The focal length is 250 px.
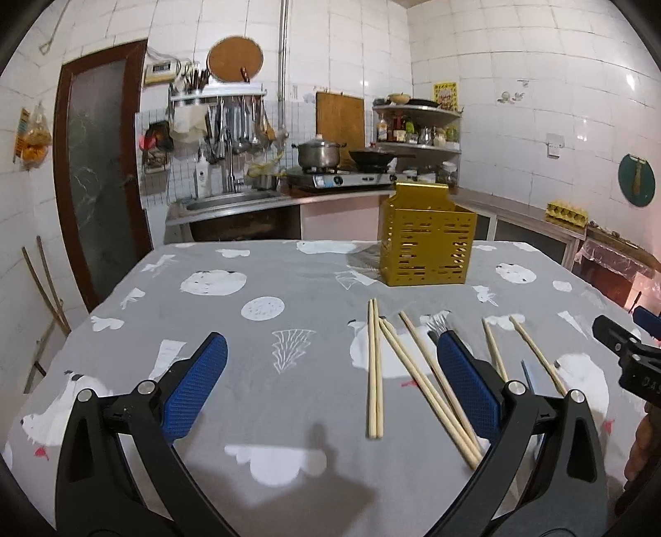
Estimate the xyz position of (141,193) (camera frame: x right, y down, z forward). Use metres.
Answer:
(-1.122, -0.415, 1.168)

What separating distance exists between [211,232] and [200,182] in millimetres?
468

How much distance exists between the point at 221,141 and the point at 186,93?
39.1 centimetres

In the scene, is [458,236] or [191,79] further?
[191,79]

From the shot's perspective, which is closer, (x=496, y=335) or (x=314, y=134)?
(x=496, y=335)

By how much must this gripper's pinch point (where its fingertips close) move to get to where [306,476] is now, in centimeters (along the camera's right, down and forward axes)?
(-1.8, 12.4, 0.9)

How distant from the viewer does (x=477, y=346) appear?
26.5cm

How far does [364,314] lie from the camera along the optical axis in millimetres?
339

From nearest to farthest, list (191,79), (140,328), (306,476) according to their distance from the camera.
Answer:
(306,476) < (140,328) < (191,79)

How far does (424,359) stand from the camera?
0.257m

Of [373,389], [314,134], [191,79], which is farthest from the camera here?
[314,134]

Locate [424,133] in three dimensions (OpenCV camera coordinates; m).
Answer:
(0.745, -1.027, 1.737)

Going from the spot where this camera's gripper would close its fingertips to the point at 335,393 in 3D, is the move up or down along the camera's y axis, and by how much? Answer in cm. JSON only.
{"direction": "down", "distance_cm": 8.8}

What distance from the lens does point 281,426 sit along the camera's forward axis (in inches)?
7.15

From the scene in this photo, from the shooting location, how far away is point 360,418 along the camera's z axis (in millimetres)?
192

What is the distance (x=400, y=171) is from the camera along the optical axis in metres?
2.087

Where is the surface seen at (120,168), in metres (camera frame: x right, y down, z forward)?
(-1.228, -0.554, 1.037)

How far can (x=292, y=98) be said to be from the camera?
145.4 cm

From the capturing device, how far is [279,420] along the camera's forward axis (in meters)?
0.187

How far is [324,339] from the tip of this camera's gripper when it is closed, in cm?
17.1

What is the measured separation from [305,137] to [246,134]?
434 mm

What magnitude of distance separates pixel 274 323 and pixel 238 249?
0.286 m

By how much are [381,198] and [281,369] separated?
138.8cm

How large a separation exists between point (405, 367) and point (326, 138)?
174.8 cm

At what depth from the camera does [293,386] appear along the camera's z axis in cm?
22.5

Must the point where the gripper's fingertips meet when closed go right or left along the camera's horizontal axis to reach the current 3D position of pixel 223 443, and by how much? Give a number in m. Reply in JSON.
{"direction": "left", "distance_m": 0.088}
